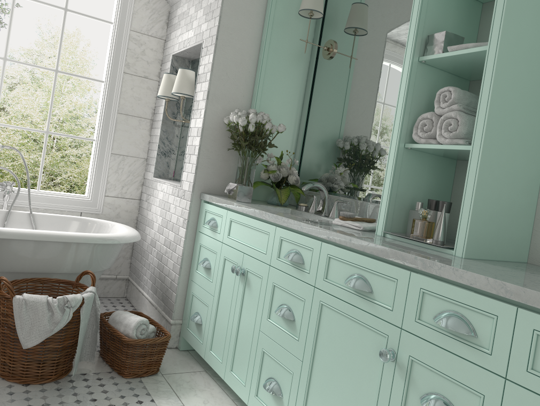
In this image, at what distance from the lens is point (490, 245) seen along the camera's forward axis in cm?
195

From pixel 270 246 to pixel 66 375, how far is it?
1.43 meters

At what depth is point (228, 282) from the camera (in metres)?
2.93

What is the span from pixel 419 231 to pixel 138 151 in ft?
31.1

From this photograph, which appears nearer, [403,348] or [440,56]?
[403,348]

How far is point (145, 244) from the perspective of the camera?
13.6 ft

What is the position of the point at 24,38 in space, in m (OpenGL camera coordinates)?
(-4.28, 2.86, -8.14)

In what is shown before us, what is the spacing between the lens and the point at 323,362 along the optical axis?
6.89 ft

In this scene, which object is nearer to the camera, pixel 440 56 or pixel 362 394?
pixel 362 394

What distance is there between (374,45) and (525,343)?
2.24 m

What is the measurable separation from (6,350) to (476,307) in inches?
95.9

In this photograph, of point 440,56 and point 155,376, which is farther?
point 155,376

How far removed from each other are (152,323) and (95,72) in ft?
22.7

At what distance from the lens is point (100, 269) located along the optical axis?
3402 millimetres

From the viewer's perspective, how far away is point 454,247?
191 centimetres

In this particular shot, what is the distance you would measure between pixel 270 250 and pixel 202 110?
132 cm

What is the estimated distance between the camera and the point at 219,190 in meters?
3.50

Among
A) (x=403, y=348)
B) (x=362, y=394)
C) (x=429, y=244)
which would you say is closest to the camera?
(x=403, y=348)

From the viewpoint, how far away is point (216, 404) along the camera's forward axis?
2.77 meters

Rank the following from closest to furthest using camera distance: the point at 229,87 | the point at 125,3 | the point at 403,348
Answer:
the point at 403,348 < the point at 229,87 < the point at 125,3

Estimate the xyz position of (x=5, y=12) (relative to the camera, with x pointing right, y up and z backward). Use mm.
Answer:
(-4508, 3239, -7949)

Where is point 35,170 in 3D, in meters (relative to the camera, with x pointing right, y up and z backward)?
(-4.23, 0.58, -8.52)

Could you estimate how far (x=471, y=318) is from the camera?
1514 mm
